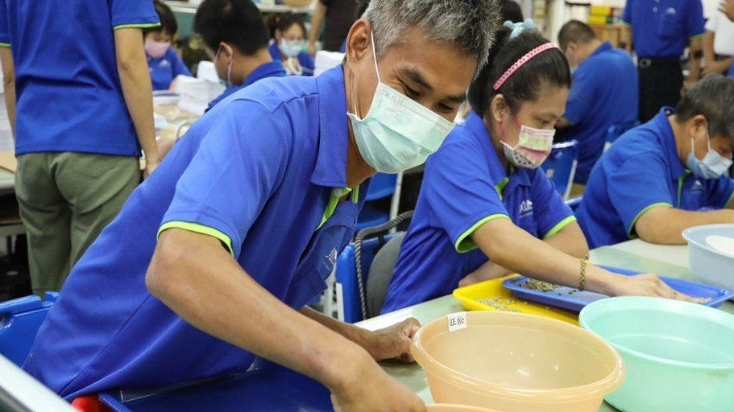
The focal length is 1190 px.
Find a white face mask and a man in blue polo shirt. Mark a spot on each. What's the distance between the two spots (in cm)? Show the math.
White face mask: at (396, 129), depth: about 156.3 cm
Man in blue polo shirt: at (276, 220), depth: about 151.8 cm
Gap in the image plane: about 19.7 cm
Depth gap = 156.3 - 151.8 = 4.5 cm
Distance = sqrt(gap in the image plane^2 + depth gap^2) = sqrt(19.7^2 + 4.5^2) = 20.2 cm
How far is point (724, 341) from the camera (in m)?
1.667
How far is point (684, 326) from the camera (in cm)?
170.8
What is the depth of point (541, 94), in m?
2.091
